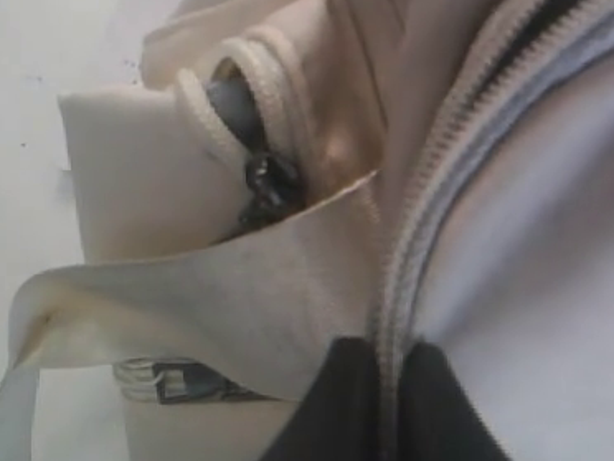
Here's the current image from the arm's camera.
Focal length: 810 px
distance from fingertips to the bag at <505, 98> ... 4.8 centimeters
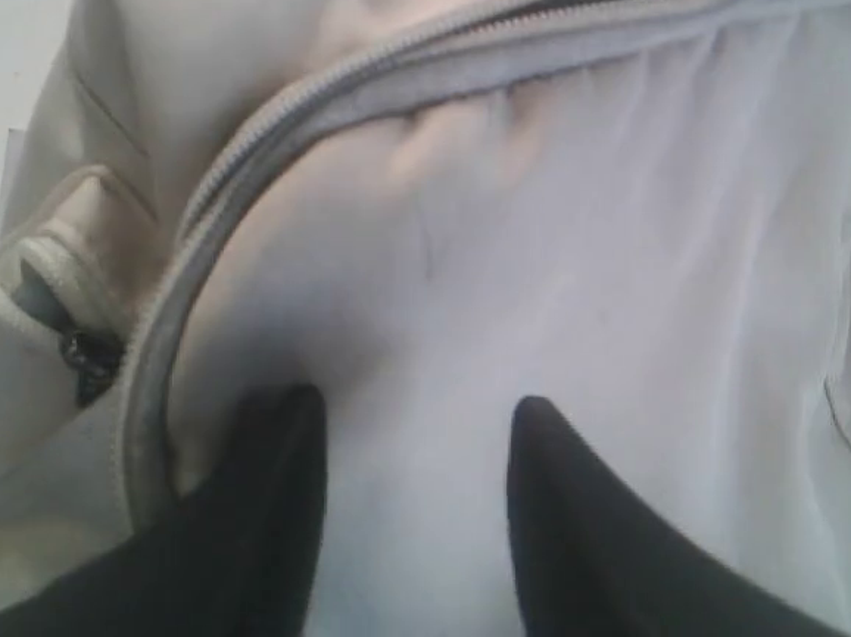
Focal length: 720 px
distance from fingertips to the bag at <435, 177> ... 4.5 centimeters
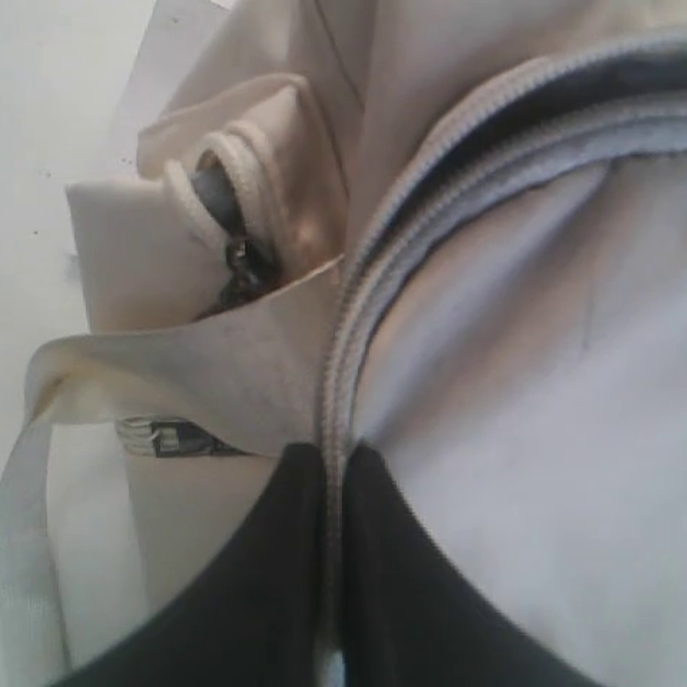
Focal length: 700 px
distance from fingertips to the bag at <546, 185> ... 6.8 centimeters
